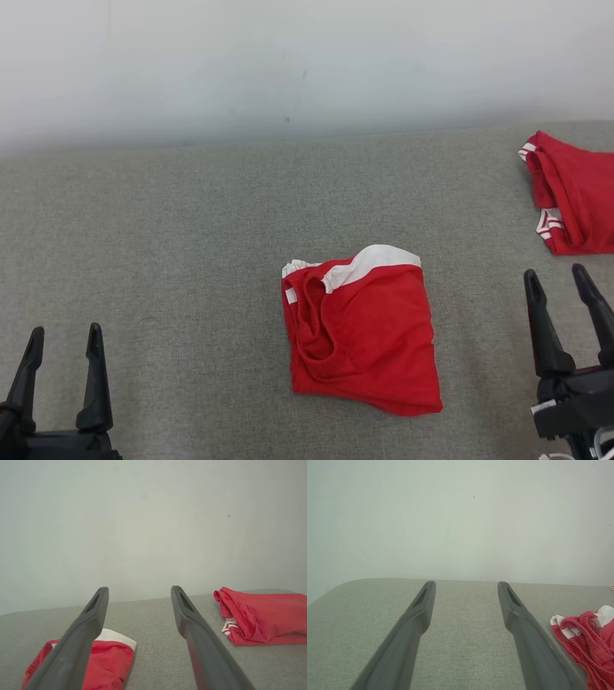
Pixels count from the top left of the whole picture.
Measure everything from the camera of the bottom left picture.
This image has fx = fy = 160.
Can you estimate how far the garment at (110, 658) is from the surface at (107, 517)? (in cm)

51.5 centimeters

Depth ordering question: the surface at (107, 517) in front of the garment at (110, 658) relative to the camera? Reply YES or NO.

NO

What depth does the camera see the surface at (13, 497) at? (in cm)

59.5 centimeters

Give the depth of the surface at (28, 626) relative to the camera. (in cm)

42.3 centimeters

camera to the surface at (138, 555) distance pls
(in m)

0.626 meters

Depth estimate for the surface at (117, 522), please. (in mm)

597 millimeters

